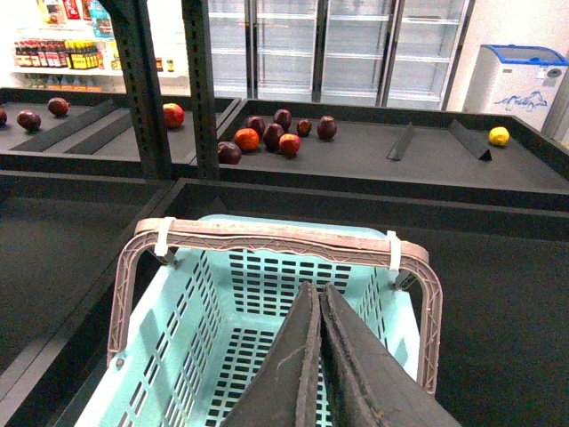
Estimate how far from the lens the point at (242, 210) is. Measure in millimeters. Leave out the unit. 927
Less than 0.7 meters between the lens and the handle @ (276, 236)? Yes.
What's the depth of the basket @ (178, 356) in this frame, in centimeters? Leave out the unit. 43.4
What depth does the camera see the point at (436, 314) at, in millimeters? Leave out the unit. 296
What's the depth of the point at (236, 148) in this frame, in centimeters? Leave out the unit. 117.7
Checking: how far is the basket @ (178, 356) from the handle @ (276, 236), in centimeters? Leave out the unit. 23.5
